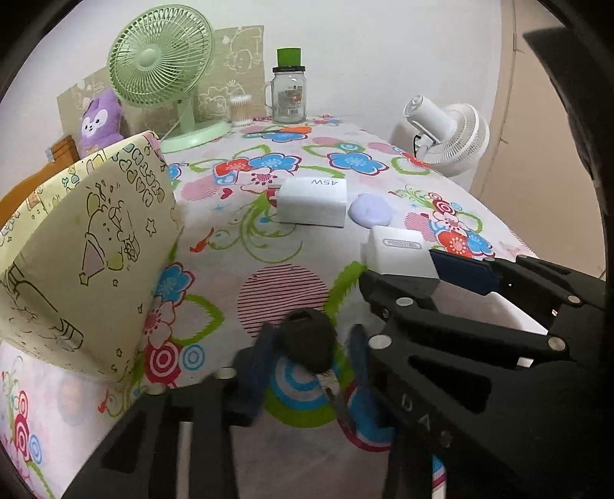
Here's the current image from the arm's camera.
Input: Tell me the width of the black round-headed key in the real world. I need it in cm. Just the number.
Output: 3.4
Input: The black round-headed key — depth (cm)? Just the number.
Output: 11.8
